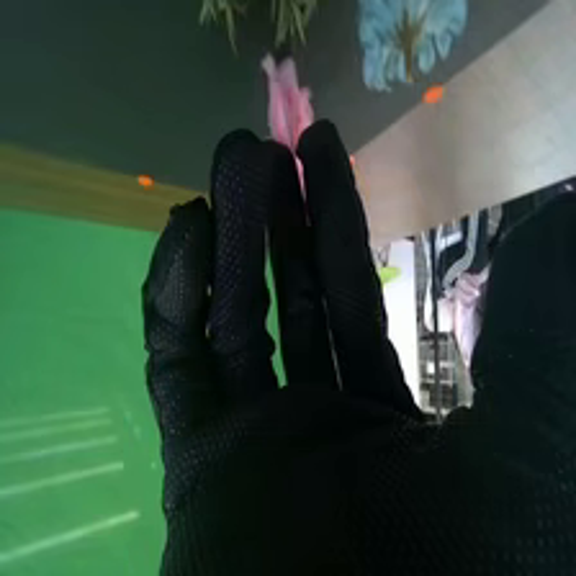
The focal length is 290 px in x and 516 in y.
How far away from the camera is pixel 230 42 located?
0.154 metres

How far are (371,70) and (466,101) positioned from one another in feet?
0.352

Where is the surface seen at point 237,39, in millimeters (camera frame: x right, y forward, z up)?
(-28, 155, 74)

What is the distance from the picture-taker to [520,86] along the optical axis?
0.189 m

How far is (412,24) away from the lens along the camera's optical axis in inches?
4.61

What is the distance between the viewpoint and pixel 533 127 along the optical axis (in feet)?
0.728

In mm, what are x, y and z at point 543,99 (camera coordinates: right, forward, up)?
(174, 199, 72)

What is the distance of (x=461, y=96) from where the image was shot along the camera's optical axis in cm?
19.3

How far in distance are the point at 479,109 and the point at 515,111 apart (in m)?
0.029

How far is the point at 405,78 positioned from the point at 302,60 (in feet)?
0.191

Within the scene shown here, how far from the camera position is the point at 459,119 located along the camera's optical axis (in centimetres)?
21.2

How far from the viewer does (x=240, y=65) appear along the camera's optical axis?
0.169 m

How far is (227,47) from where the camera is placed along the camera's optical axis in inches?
6.23
